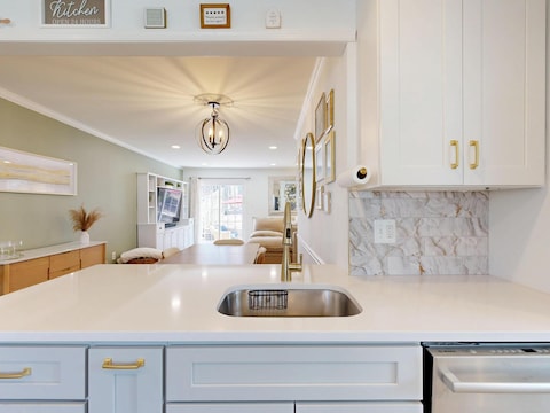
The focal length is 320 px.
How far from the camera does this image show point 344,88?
1.71 metres

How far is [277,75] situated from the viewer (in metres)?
2.78

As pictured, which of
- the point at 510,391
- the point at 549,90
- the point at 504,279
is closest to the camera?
the point at 510,391

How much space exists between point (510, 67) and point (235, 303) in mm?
1477

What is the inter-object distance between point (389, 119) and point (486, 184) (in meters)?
0.46

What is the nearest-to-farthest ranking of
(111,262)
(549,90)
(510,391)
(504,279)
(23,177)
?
1. (510,391)
2. (549,90)
3. (504,279)
4. (23,177)
5. (111,262)

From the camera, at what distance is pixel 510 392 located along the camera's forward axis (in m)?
0.84

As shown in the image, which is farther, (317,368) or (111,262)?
(111,262)

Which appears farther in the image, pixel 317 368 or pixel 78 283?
pixel 78 283

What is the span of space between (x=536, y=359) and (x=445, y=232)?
2.56 feet

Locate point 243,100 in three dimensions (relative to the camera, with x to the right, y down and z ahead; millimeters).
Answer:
(-338, -1138, 3460)

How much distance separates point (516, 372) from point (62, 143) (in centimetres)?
490

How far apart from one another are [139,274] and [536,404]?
162 centimetres

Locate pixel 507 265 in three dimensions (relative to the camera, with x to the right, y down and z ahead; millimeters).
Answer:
(1070, 271, 1488)

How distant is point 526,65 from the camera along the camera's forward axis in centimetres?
126

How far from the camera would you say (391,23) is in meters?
1.27

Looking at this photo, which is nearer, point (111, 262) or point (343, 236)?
point (343, 236)

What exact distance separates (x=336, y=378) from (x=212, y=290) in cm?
61

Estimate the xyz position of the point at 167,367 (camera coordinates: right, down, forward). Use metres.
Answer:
(-0.30, 0.46, 0.92)

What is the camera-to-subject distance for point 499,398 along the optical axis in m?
0.92

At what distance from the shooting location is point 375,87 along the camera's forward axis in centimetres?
131

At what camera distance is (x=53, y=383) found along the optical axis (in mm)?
920

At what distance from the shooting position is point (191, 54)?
170 centimetres
